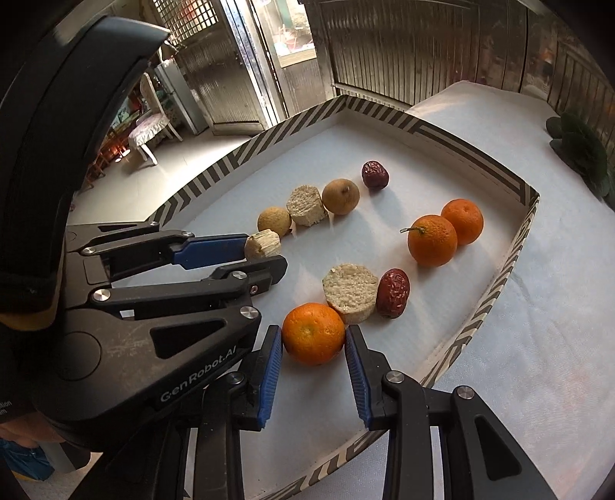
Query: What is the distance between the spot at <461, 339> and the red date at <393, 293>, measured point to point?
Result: 4.4 cm
